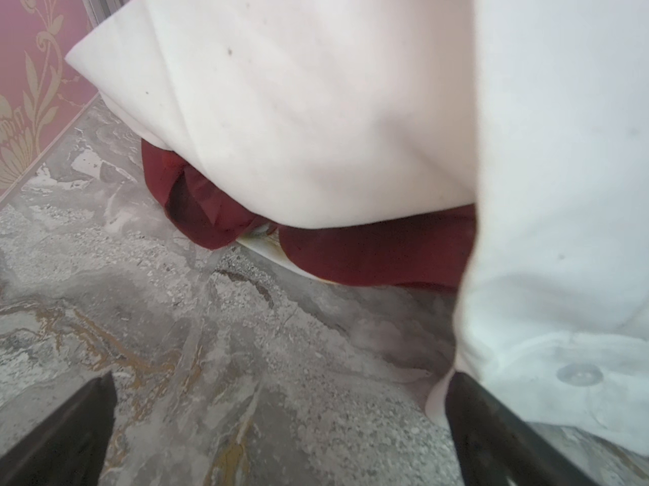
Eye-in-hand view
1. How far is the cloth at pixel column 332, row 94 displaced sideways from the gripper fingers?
right by 1.6 cm
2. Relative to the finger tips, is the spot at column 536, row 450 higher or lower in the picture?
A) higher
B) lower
B
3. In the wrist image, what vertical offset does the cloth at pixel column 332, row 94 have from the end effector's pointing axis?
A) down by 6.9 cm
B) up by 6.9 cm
B
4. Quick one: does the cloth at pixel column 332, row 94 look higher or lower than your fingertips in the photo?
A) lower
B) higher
B
